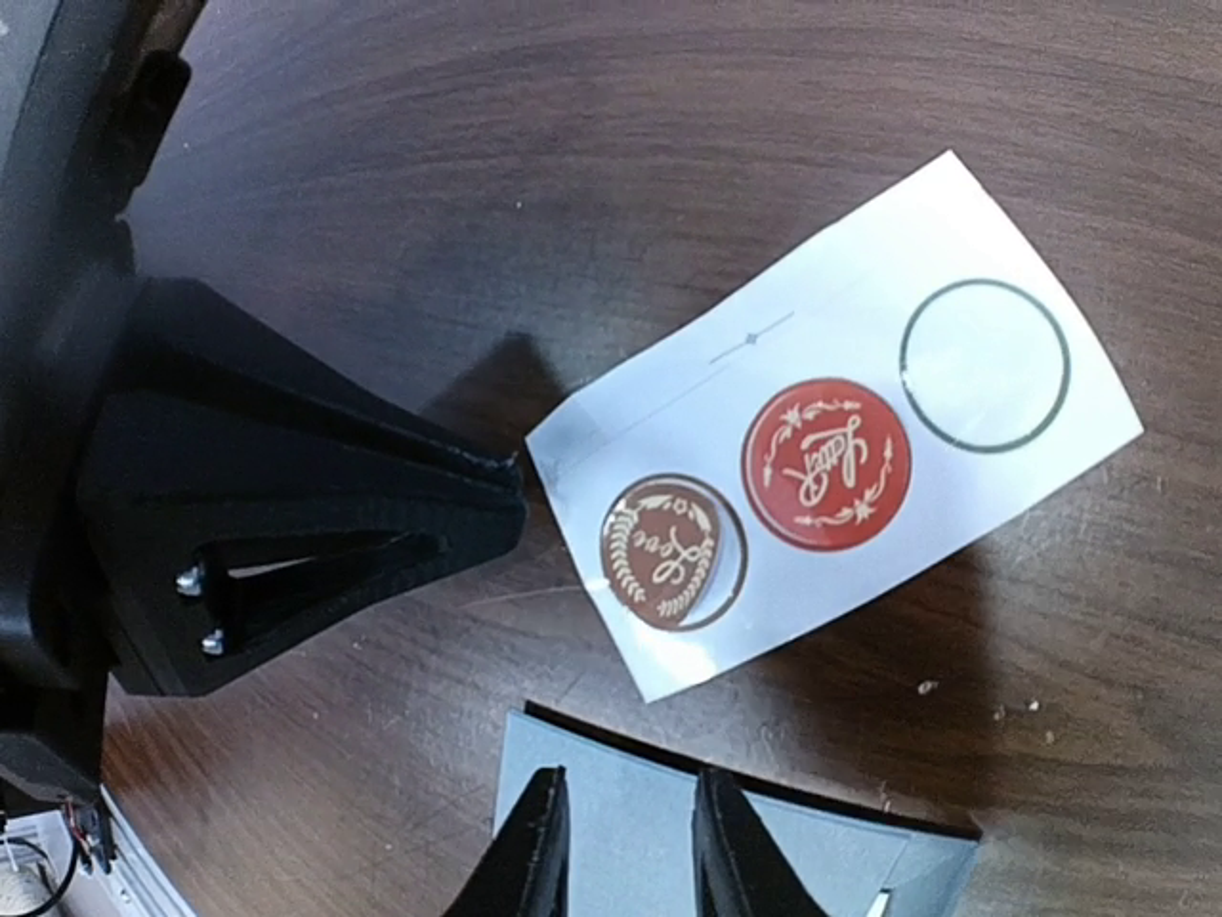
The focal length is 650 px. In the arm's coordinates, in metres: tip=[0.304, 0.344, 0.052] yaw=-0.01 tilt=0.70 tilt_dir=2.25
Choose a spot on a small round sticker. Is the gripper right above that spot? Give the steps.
Small round sticker: pixel (825, 449)
Going straight down, the gripper lands at: (717, 732)
Offset right in the image ~ 0.023 m
Offset up in the image ~ 0.057 m
Image right, in the arm's axes = (cos(yaw), sin(yaw)) = (cos(-0.01), sin(-0.01)) = (1.000, -0.010)
Image up, in the arm's axes = (-sin(yaw), cos(yaw)) = (0.010, 1.000)
Move = offset right * image right + offset up * image up = 0.023 * (1.000, -0.010) + 0.057 * (0.010, 1.000) = (0.024, 0.057) m
Target = tip + move = (0.304, 0.344) + (0.024, 0.057) = (0.328, 0.401) m
Length of the move = sqrt(0.024**2 + 0.057**2) = 0.062 m
Lined up (within 0.02 m)? 0.062 >= 0.02, so no
